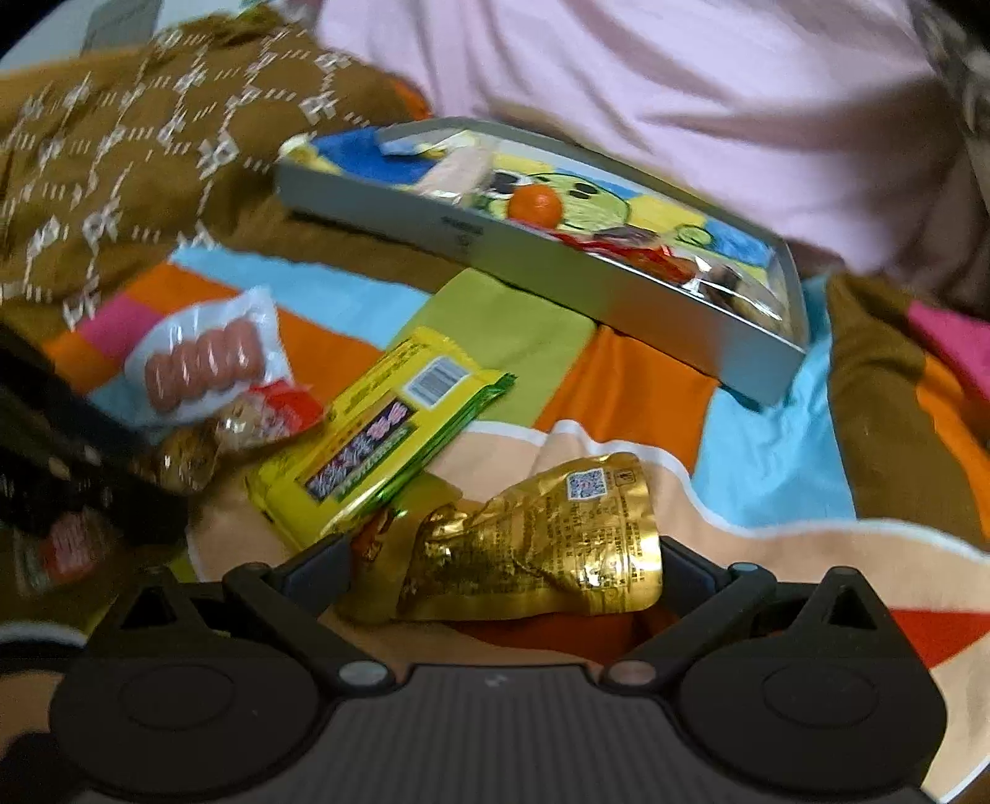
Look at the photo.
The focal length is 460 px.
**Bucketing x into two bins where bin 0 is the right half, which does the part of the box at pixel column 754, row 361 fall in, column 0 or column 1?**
Column 0.

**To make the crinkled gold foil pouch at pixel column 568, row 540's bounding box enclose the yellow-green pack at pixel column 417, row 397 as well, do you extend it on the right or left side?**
Left.

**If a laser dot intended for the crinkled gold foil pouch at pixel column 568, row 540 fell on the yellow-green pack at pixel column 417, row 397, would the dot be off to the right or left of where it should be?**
Left.

